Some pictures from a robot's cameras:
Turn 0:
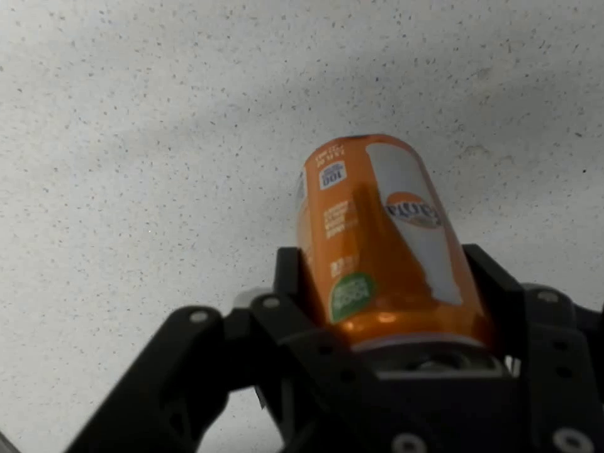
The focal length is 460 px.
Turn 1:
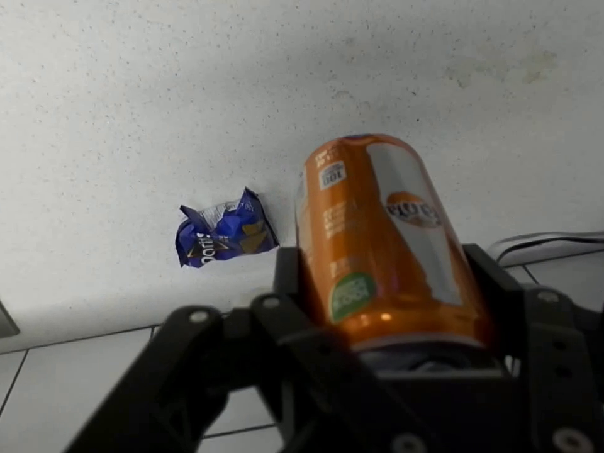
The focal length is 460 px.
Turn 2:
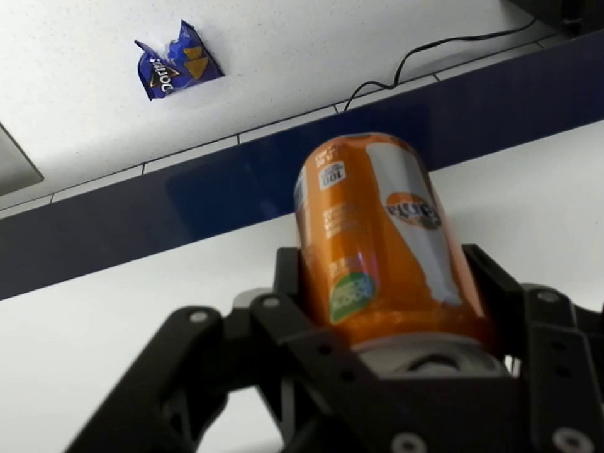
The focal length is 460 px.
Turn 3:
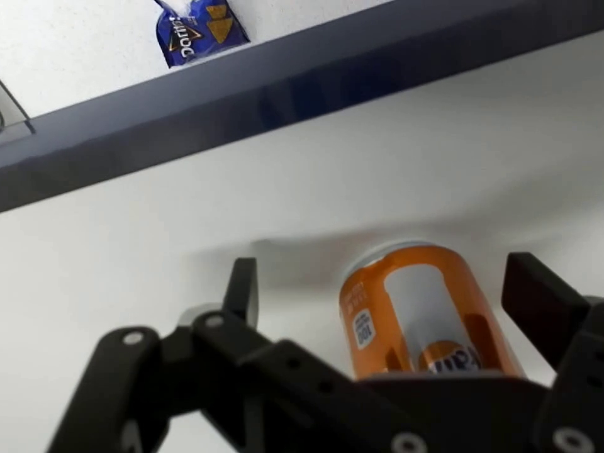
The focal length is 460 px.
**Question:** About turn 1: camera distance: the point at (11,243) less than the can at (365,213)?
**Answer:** Nope.

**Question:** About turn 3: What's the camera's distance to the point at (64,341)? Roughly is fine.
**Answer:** Approx. 191 millimetres.

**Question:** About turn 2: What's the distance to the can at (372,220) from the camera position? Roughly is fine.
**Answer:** Approx. 142 millimetres.

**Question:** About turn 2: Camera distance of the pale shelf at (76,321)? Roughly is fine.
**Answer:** Approx. 242 millimetres.

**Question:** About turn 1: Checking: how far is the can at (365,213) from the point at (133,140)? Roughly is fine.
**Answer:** Approx. 470 millimetres.

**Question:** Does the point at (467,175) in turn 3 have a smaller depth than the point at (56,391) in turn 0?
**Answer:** Yep.

